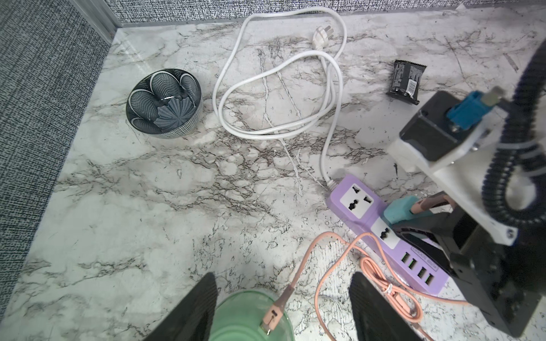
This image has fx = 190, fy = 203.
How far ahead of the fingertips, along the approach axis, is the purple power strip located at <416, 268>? 0.092 meters more.
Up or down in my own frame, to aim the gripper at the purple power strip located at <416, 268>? It's down in the gripper's frame.
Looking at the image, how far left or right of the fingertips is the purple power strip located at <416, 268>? About 0.161 meters to the right.
